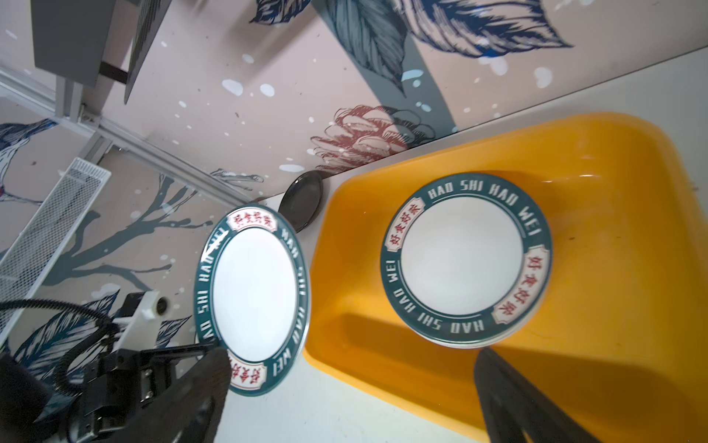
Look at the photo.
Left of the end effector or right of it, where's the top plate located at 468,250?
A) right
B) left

A) right

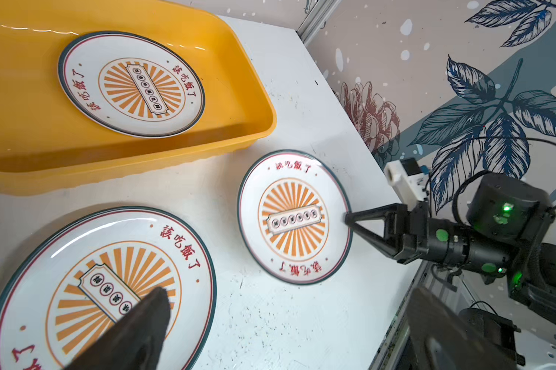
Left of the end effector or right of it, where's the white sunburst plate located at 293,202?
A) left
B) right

B) right

